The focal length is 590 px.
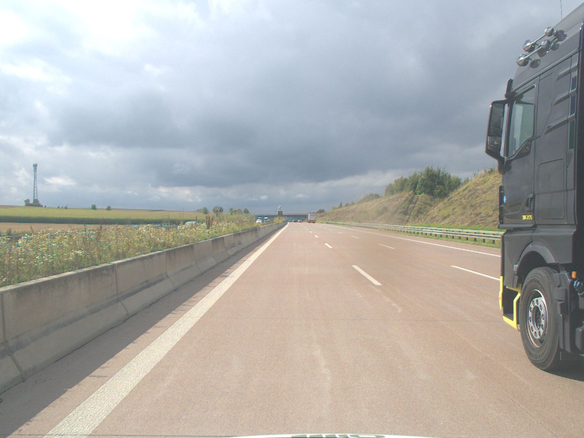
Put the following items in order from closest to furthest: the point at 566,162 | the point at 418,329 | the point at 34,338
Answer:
the point at 566,162 → the point at 34,338 → the point at 418,329

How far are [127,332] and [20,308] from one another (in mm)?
2172

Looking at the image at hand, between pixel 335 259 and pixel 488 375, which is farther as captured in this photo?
pixel 335 259

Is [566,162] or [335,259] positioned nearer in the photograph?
[566,162]

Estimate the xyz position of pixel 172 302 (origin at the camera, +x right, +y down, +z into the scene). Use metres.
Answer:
(-2.15, 1.43, 10.65)

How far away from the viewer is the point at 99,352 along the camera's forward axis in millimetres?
6738

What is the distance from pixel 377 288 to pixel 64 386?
8788 mm

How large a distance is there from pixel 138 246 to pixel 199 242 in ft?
20.8

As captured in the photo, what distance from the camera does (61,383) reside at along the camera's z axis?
551 centimetres

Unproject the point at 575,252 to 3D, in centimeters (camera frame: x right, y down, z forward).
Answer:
(268, 30, 550)

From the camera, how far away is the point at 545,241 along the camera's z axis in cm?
616

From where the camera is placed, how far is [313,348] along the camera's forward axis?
7072 mm

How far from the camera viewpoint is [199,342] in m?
7.35

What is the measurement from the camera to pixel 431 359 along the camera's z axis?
6568mm

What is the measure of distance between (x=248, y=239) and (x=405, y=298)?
75.3 feet

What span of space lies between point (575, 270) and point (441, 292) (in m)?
7.14

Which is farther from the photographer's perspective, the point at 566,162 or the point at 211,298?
the point at 211,298

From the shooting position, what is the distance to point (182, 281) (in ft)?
43.7

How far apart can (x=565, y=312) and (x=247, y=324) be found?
14.6 ft

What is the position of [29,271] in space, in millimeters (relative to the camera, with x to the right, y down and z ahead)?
(-3126, 594, 7107)

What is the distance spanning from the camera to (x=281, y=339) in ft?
24.9

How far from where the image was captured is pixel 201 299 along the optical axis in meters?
11.1

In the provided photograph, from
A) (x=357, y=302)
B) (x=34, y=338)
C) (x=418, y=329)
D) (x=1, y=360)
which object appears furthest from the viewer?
(x=357, y=302)
